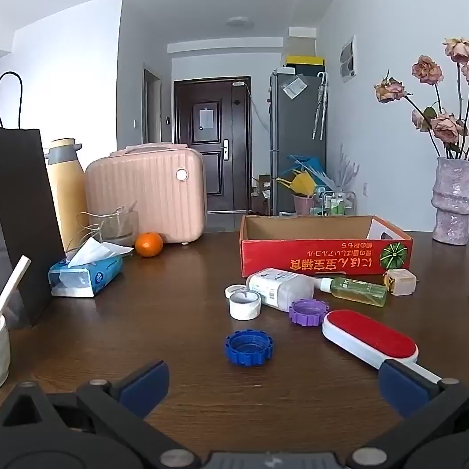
<question>what's the real distance the blue cap near (248, 348) to the red box near (307, 245)
In inches, please. Format: JSON</question>
<answer>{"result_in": 10.3}</answer>
<question>Which one is deeper in the image, the blue cap near (248, 348) or the red box near (307, 245)? Format: JSON</question>
<answer>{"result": "red box"}</answer>
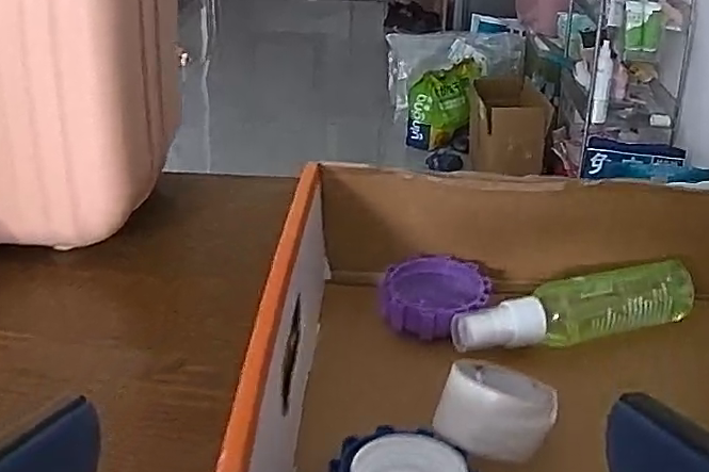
<question>what's the real distance the purple toothed cap near (421, 295) to the cardboard box near (326, 372)
In inches, please. Format: JSON</question>
<answer>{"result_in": 2.4}</answer>
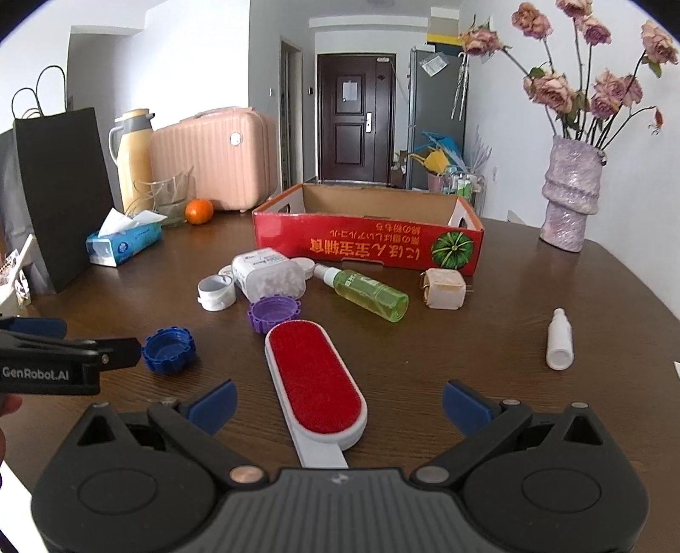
<question>what's the real distance the green bottle near (362, 290) to the red cardboard box near (407, 229)
In inches, please. Format: JSON</question>
<answer>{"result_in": 4.9}</answer>
